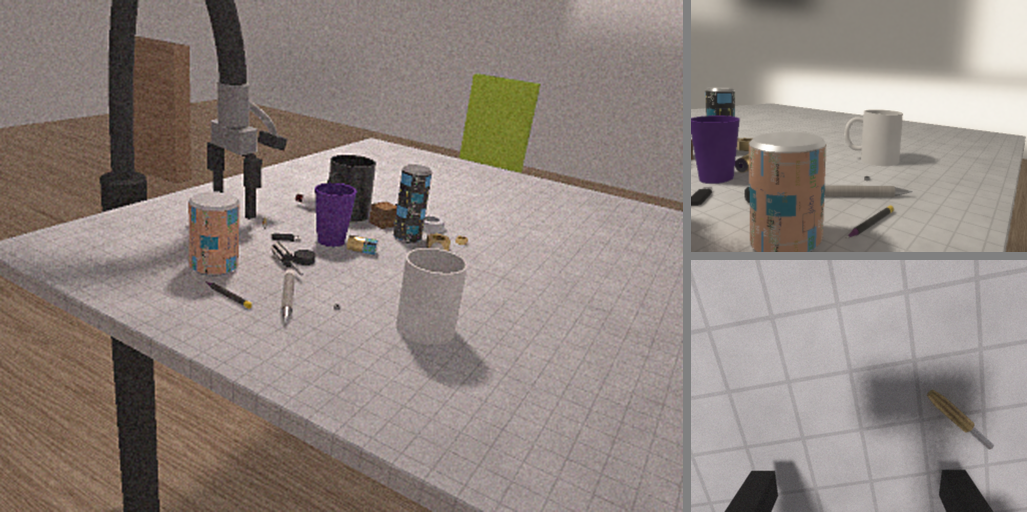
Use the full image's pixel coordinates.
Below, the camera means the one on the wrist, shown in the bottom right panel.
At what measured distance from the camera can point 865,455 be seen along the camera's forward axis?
0.460 ft

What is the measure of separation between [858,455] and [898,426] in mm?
29

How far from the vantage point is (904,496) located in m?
0.147

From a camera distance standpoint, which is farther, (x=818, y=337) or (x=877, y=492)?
(x=877, y=492)

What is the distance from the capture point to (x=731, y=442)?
0.140 m

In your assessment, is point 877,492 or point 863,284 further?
point 877,492

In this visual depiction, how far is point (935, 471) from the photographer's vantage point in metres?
0.142

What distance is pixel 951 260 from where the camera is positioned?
11.3 centimetres

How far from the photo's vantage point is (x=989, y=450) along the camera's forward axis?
0.452ft

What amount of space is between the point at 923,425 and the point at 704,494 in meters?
0.140

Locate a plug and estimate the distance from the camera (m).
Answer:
[957,417], 0.125 m

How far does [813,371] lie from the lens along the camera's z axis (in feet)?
0.421

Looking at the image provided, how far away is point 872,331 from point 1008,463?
0.356 feet

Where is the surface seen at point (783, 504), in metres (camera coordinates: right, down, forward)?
(-0.047, 0.074, 0.150)

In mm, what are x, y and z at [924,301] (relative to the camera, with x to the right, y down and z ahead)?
(32, -41, 118)

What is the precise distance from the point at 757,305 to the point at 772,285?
1.3cm

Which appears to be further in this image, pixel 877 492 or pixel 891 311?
pixel 877 492

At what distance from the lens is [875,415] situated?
134 mm
